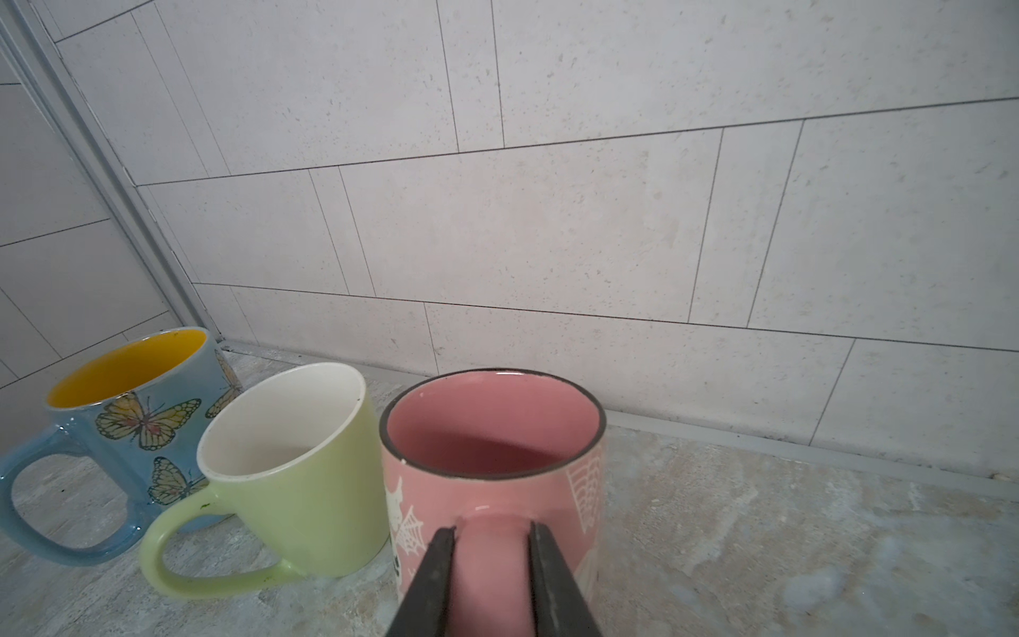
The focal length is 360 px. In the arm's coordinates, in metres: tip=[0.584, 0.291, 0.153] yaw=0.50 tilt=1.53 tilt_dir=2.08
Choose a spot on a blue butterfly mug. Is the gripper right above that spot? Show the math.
Blue butterfly mug: pixel (132, 410)
Spot straight below the gripper: (486, 547)
Error right in the image ≈ -0.209 m
Error up in the image ≈ 0.106 m
Image right, in the arm's axes = (cos(yaw), sin(yaw)) = (cos(0.50), sin(0.50)) = (0.878, 0.479)
Image up, in the arm's axes = (-sin(yaw), cos(yaw)) = (-0.479, 0.878)
Move = error right × image right + error up × image up = -0.209 × (0.878, 0.479) + 0.106 × (-0.479, 0.878) = (-0.234, -0.007) m
Target = tip + move = (0.584, 0.291) + (-0.234, -0.007) = (0.350, 0.284) m
Distance to move = √((-0.234)² + (-0.007)²) = 0.234 m
Lined up (within 0.02 m)? 0.234 ≥ 0.02, so no
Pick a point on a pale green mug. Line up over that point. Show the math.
Pale green mug: pixel (316, 500)
Spot straight below the gripper: (486, 547)
Error right in the image ≈ -0.090 m
Error up in the image ≈ 0.061 m
Image right, in the arm's axes = (cos(yaw), sin(yaw)) = (cos(0.50), sin(0.50)) = (0.878, 0.479)
Image up, in the arm's axes = (-sin(yaw), cos(yaw)) = (-0.479, 0.878)
Move = error right × image right + error up × image up = -0.090 × (0.878, 0.479) + 0.061 × (-0.479, 0.878) = (-0.108, 0.010) m
Target = tip + move = (0.584, 0.291) + (-0.108, 0.010) = (0.476, 0.301) m
Distance to move = √((-0.108)² + 0.010²) = 0.108 m
Lined up before the move (within 0.02 m)? 0.108 ≥ 0.02, so no
